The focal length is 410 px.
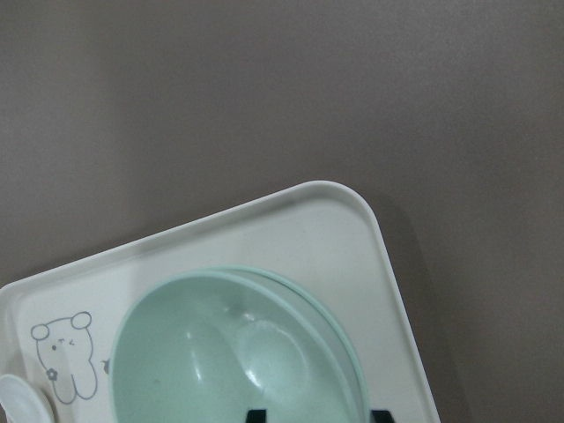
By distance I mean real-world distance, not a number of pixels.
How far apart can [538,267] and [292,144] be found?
15.3 cm

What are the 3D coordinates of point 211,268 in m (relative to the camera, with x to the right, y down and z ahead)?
(-0.047, 0.038, 0.268)

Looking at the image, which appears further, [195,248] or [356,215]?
[195,248]

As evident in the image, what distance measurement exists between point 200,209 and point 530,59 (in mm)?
211

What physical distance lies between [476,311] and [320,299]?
8.7 centimetres

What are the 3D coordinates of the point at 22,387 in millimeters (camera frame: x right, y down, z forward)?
(-191, 130, 296)

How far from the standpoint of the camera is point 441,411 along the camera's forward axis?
0.229m

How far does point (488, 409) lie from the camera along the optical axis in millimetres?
221

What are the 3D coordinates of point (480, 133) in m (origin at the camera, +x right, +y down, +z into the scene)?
(0.108, -0.042, 0.223)

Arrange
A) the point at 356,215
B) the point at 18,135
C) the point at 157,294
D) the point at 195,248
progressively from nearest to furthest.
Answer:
the point at 157,294 → the point at 356,215 → the point at 195,248 → the point at 18,135

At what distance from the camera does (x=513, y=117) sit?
0.717 ft

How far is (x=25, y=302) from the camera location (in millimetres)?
316

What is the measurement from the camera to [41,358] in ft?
1.021

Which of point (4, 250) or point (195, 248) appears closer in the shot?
point (195, 248)

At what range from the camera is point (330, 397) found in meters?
0.224

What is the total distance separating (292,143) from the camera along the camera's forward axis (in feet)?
0.835

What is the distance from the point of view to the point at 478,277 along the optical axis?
0.223 meters

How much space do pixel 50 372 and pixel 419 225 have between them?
29.0 cm

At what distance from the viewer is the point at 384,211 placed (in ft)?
0.781

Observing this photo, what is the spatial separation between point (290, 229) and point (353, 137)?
68 mm

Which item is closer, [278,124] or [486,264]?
[486,264]

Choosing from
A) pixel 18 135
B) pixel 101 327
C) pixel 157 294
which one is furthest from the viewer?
pixel 18 135

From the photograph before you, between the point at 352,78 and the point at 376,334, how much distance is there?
15.2 centimetres
